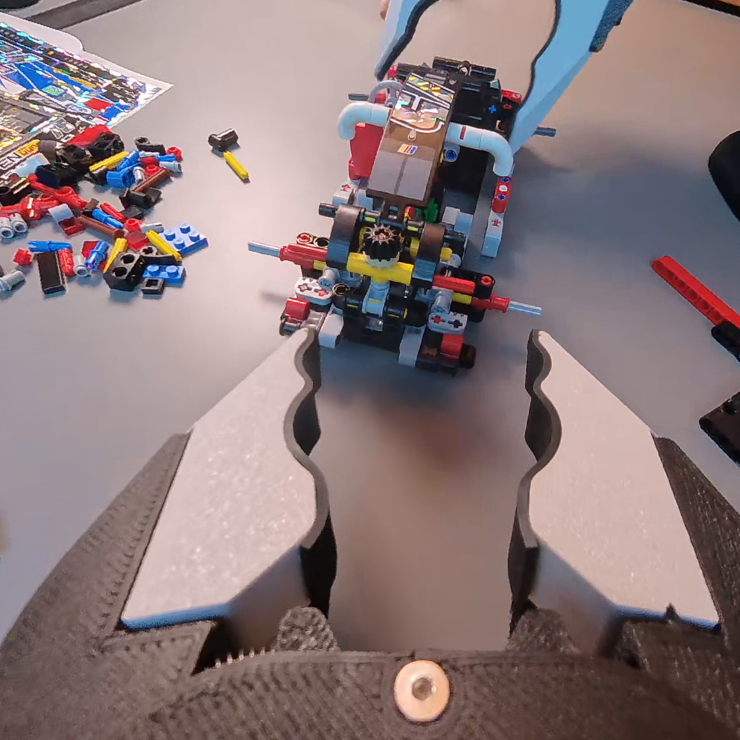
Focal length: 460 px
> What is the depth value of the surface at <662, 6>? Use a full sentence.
From the viewpoint of this photo, the surface at <662, 6> is 45.9 centimeters away.
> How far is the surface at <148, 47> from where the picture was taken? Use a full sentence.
The camera is separated from the surface at <148, 47> by 35.1 centimeters.
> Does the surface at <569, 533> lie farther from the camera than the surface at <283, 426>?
no
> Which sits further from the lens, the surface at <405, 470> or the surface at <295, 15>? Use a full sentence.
Of the surface at <295, 15> and the surface at <405, 470>, the one with the larger depth is the surface at <295, 15>.
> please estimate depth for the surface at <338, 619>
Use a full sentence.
Along the camera's viewing axis, the surface at <338, 619> is 14.7 centimeters out.
